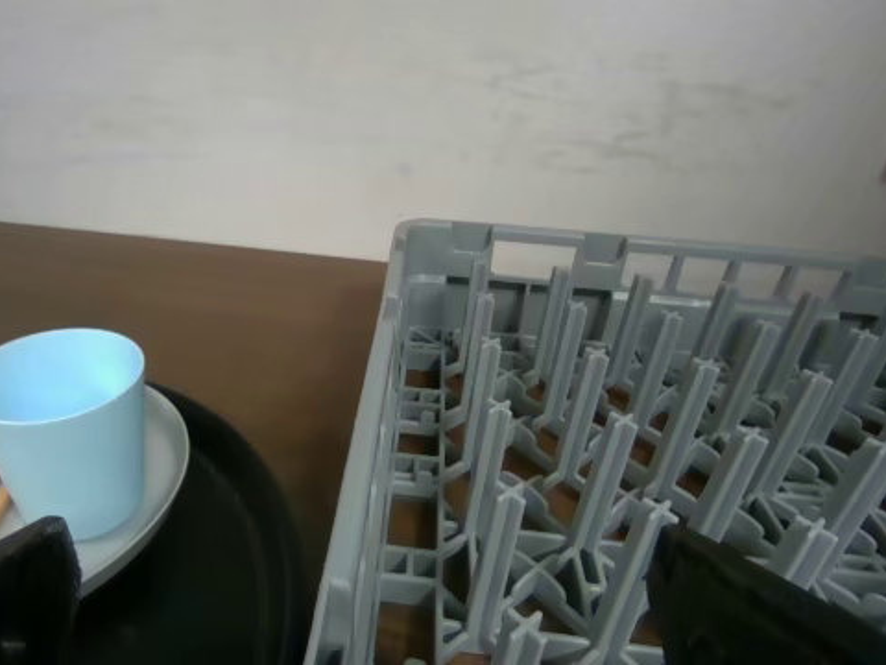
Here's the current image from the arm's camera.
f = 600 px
**Question:** lateral/vertical alignment correction for the round black tray located at <203, 601>
[inches] A rough figure will do. Use signs: + is right and down.
**Answer:** (-3, 6)

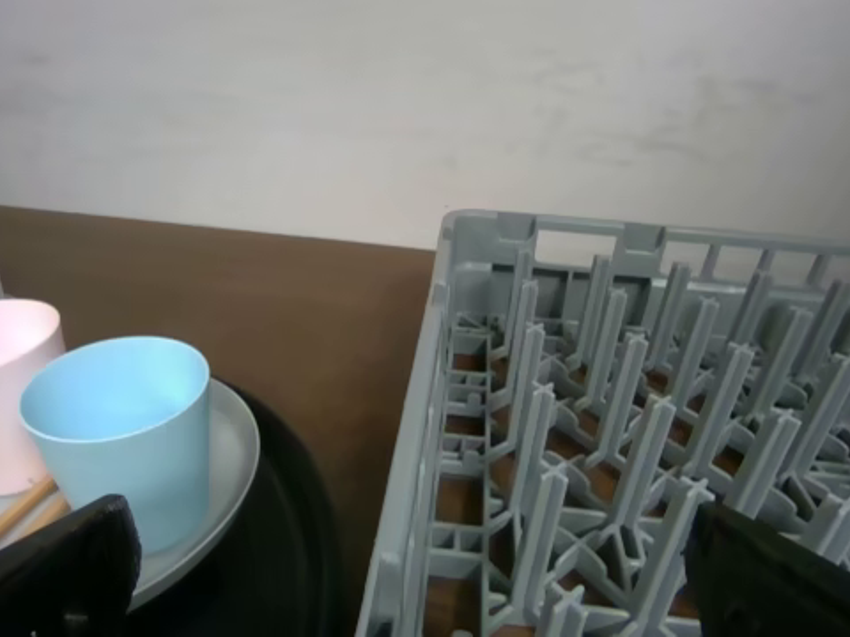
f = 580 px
**Question:** lateral/vertical alignment correction for the round black tray located at <262, 590>
[inches] A rough figure will do. Positive means right and down.
**Answer:** (-3, 6)

